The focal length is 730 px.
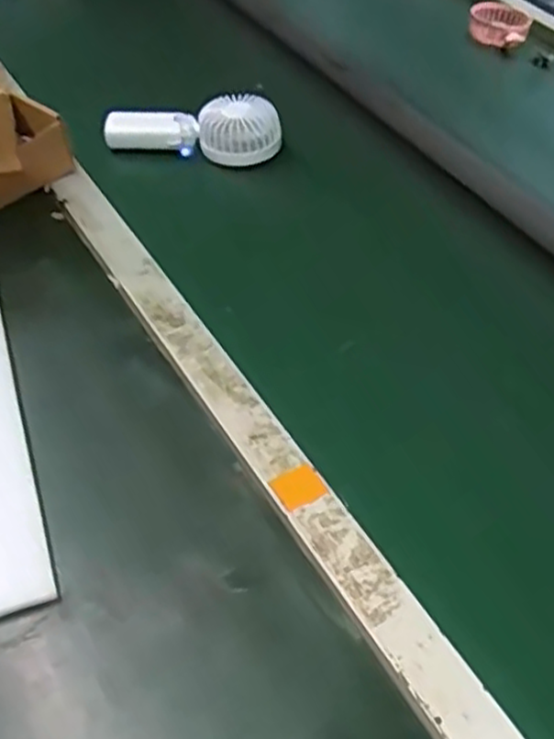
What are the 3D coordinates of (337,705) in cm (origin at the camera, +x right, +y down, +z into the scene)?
(3.4, 19.4, 40.5)

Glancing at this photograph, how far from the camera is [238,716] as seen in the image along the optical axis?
0.403 metres

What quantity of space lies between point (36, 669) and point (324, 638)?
6.60 inches

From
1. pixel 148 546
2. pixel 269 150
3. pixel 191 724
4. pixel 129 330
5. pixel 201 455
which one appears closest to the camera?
pixel 191 724

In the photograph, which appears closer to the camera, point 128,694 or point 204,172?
point 128,694

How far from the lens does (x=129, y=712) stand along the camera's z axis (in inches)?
15.96

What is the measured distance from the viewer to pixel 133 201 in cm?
81.7

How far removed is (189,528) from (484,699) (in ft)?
0.715

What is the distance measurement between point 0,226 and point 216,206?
24.0cm

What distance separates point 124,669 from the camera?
0.420 meters

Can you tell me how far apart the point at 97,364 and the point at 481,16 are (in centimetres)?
78.8

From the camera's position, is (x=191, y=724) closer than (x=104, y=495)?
Yes

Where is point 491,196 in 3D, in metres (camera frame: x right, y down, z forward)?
(0.310, -0.248, 1.049)

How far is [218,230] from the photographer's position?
34.17 inches

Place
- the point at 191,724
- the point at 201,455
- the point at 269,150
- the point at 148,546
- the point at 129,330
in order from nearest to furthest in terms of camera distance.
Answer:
the point at 191,724 → the point at 148,546 → the point at 201,455 → the point at 129,330 → the point at 269,150

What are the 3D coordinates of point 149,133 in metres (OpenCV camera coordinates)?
(-0.130, -0.242, 0.788)

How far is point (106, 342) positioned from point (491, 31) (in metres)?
0.760

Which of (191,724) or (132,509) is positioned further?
(132,509)

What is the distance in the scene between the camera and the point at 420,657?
1.386 feet

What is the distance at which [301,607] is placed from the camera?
447mm

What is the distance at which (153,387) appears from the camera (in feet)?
1.858

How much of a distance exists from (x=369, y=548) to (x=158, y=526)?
0.142 meters

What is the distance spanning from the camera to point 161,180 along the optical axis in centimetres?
81.6
